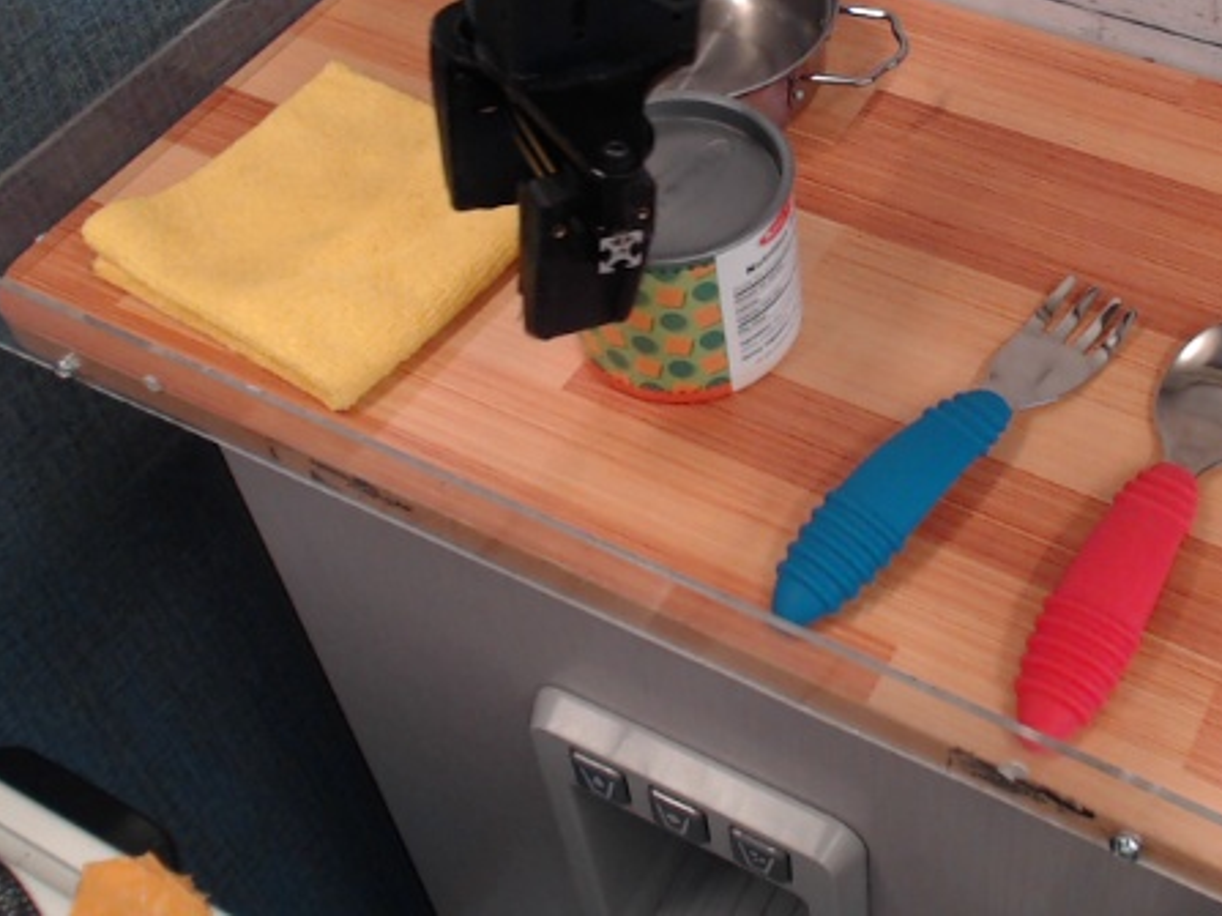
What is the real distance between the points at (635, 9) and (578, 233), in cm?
5.3
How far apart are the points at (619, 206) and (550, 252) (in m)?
0.021
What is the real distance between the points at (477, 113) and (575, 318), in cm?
6.3
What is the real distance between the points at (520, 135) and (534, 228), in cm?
3.7
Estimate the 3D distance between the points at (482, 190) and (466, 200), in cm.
0.5
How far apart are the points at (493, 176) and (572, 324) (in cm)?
5.9
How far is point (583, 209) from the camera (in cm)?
37.1
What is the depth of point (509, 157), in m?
0.440
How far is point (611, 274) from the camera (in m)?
0.400
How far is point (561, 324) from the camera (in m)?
0.396
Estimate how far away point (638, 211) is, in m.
0.380
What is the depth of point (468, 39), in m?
0.416
